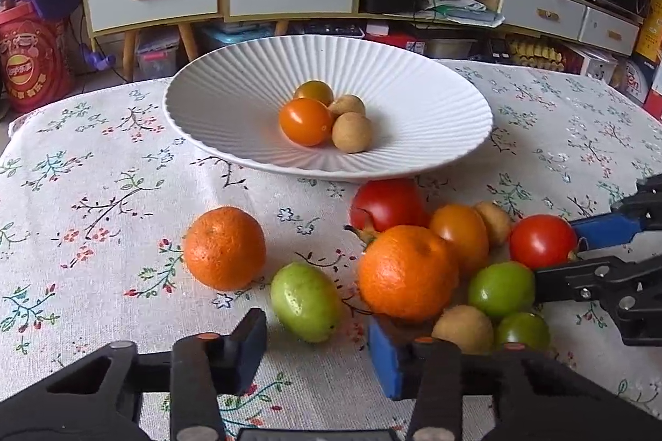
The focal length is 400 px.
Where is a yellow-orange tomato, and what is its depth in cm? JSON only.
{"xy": [306, 121], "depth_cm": 23.1}
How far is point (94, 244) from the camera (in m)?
0.19
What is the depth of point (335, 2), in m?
1.01
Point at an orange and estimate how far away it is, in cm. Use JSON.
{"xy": [225, 242], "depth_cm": 15.9}
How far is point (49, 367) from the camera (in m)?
0.14
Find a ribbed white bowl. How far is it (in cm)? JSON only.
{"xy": [428, 116], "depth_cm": 25.4}
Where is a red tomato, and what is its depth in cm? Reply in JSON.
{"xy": [542, 240], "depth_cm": 16.8}
